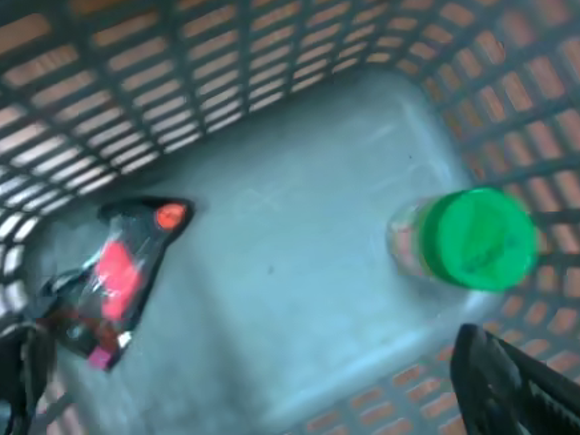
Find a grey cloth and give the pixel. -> I don't see the grey cloth anywhere in the frame.
The green cap located at (467, 234) right of the gripper? Answer yes or no. -> Yes
Would lining up on the red packet located at (123, 276) mean heading right? Answer yes or no. -> No
